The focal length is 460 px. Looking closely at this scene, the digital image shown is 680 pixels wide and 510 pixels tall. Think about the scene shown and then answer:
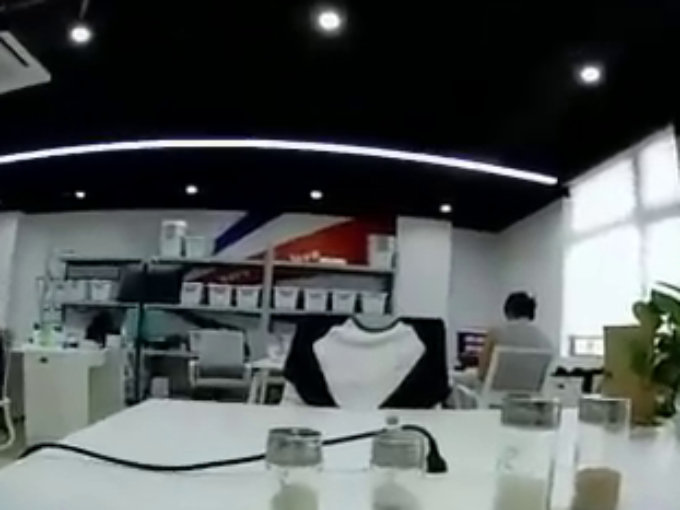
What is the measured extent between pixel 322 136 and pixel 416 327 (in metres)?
3.32

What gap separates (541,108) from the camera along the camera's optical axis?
3.41 m

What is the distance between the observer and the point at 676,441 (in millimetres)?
676

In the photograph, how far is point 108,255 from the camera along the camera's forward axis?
5238mm

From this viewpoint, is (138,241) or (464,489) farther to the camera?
(138,241)

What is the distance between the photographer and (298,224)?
18.056ft

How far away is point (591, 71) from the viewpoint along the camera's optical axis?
7.835ft

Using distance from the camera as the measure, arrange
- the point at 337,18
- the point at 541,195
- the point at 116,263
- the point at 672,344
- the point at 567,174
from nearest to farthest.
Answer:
the point at 672,344, the point at 337,18, the point at 567,174, the point at 541,195, the point at 116,263

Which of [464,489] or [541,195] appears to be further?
[541,195]

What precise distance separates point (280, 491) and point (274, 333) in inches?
189.03

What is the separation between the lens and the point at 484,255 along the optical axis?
550.5 cm

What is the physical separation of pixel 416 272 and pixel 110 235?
3.82 m

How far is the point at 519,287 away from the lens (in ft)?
16.43

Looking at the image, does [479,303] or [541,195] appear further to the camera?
[479,303]

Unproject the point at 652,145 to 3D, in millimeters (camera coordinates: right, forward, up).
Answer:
(2337, 2899, 986)

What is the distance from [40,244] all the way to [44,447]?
5910mm

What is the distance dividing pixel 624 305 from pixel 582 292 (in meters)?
0.65

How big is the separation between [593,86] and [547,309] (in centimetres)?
236.5

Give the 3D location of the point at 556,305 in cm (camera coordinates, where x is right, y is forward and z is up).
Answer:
(213.0, 416.3, -43.7)

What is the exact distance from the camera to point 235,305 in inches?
201.15

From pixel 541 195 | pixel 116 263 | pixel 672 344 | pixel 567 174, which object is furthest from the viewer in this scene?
pixel 116 263

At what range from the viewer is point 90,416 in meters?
3.10

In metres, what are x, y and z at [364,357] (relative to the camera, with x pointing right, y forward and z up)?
(0.067, 1.278, -0.291)
